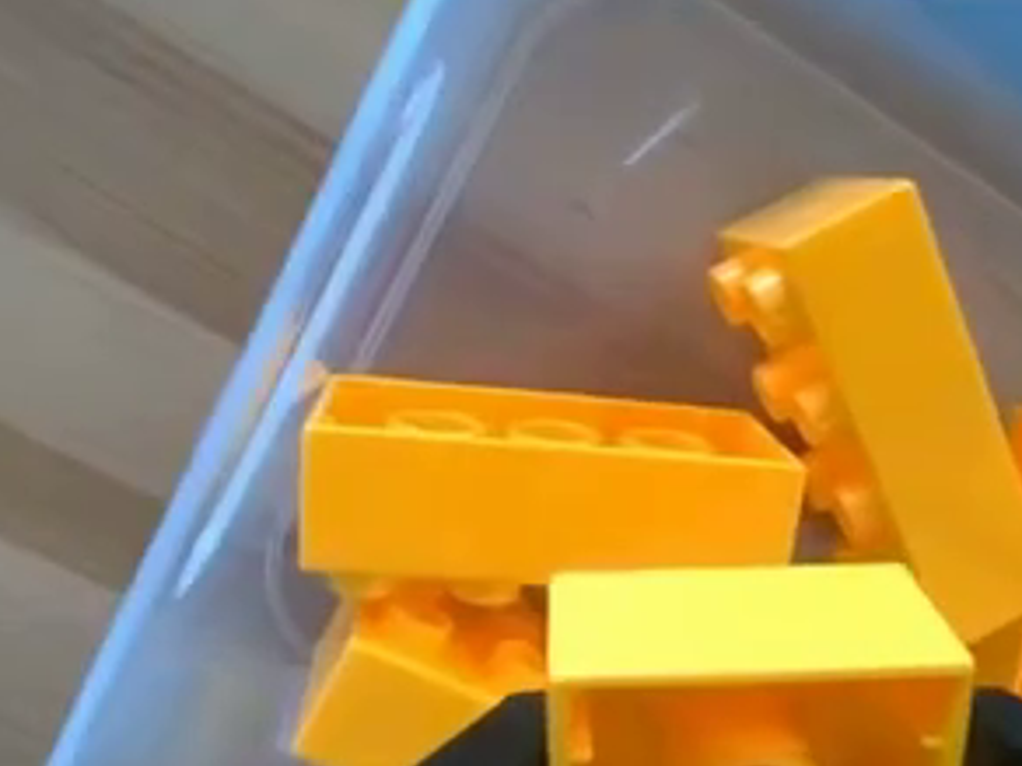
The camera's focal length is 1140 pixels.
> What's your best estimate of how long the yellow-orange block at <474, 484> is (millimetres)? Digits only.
63
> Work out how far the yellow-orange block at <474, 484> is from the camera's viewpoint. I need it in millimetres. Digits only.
143
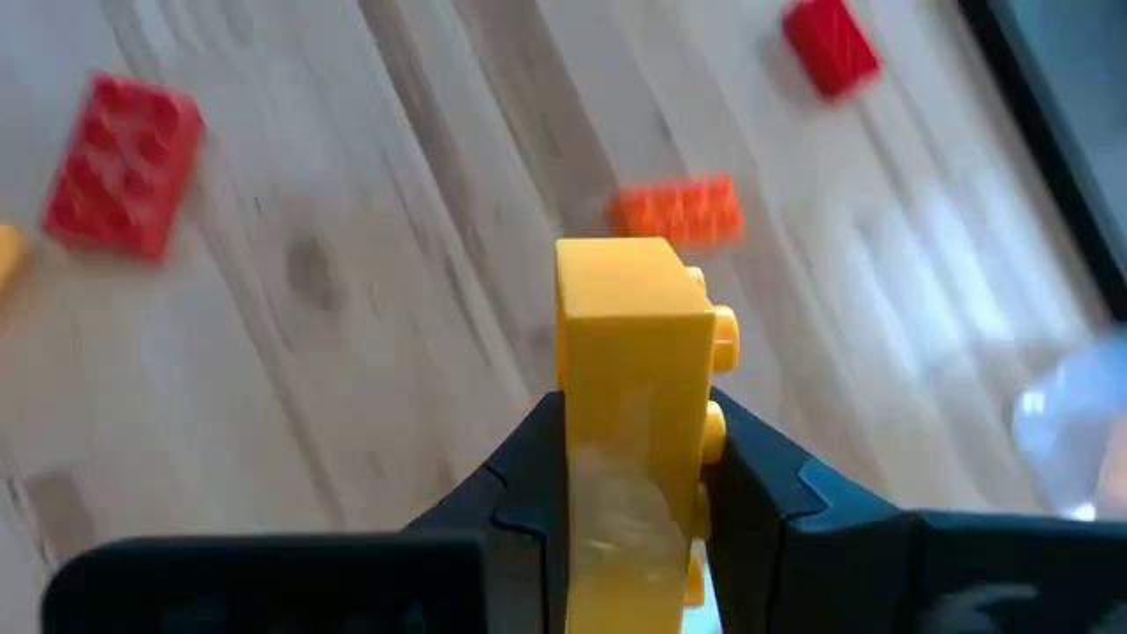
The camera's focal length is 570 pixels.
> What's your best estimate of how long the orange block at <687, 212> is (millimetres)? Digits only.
66
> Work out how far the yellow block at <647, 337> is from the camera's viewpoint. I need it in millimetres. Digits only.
78
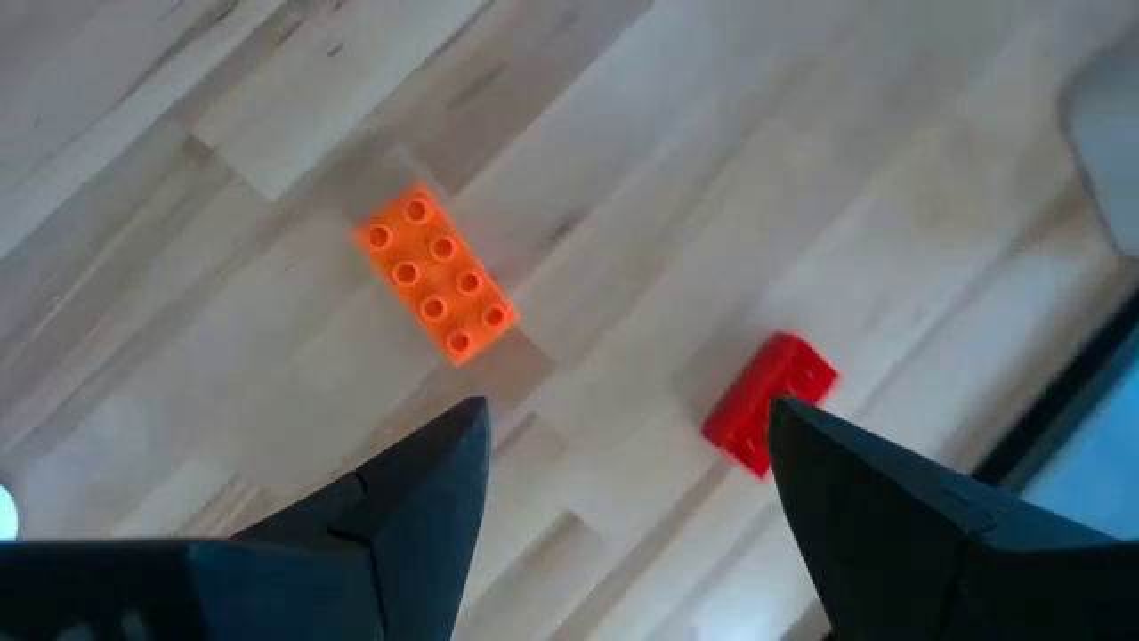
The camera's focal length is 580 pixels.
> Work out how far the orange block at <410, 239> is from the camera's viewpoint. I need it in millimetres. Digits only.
209
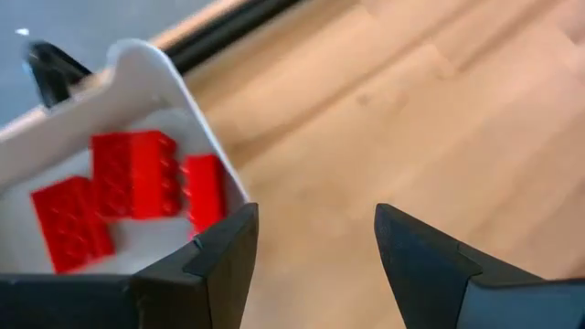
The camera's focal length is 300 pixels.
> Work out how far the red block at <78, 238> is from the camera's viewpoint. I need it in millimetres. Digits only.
207
